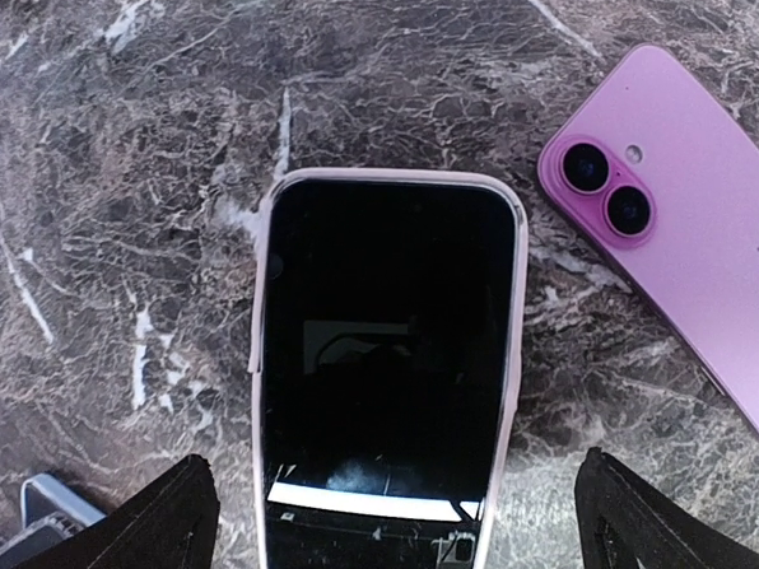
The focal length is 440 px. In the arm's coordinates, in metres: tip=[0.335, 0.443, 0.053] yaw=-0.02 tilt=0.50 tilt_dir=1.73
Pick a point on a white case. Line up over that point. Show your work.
White case: at (383, 175)
Going straight down, the gripper lands at: (405, 449)
Error right in the image ~ -0.006 m
Error up in the image ~ 0.078 m
Image right, in the arm's axes = (cos(yaw), sin(yaw)) = (cos(-0.02), sin(-0.02)) = (1.000, -0.020)
Image up, in the arm's axes = (-sin(yaw), cos(yaw)) = (0.020, 1.000)
Move = error right * image right + error up * image up = -0.006 * (1.000, -0.020) + 0.078 * (0.020, 1.000) = (-0.004, 0.078) m
Goal = tip + move = (0.335, 0.443) + (-0.004, 0.078) = (0.331, 0.521) m
Length of the move = sqrt((-0.004)**2 + 0.078**2) = 0.078 m
Lined up before moving (within 0.02 m)? 0.078 >= 0.02, so no
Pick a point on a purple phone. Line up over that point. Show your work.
Purple phone: at (652, 168)
Going straight down, the gripper lands at: (405, 449)
Error right in the image ~ 0.076 m
Error up in the image ~ 0.082 m
Image right, in the arm's axes = (cos(yaw), sin(yaw)) = (cos(-0.02), sin(-0.02)) = (1.000, -0.020)
Image up, in the arm's axes = (-sin(yaw), cos(yaw)) = (0.020, 1.000)
Move = error right * image right + error up * image up = 0.076 * (1.000, -0.020) + 0.082 * (0.020, 1.000) = (0.078, 0.080) m
Goal = tip + move = (0.335, 0.443) + (0.078, 0.080) = (0.413, 0.523) m
Length of the move = sqrt(0.078**2 + 0.080**2) = 0.112 m
Lined up before moving (within 0.02 m)? 0.112 >= 0.02, so no
